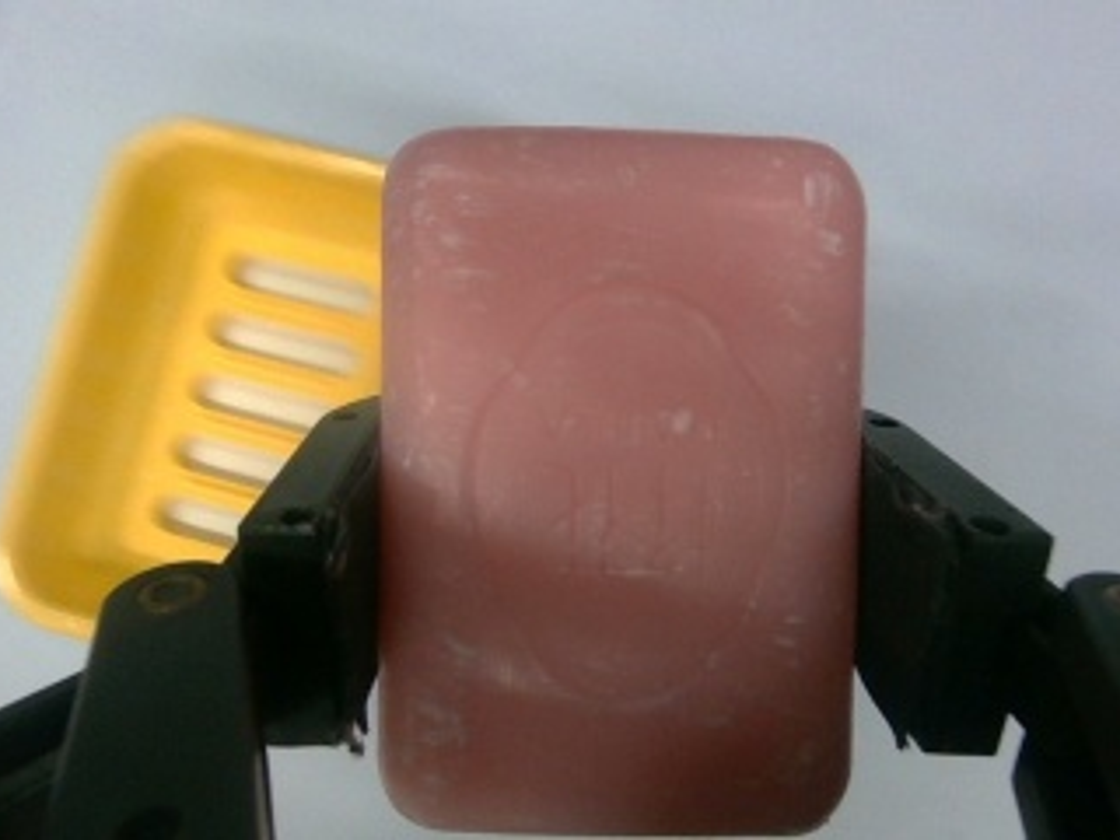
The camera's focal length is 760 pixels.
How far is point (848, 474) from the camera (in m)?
0.072
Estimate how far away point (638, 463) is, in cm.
6.9
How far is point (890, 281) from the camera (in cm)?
21.6
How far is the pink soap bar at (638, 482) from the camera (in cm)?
7.2
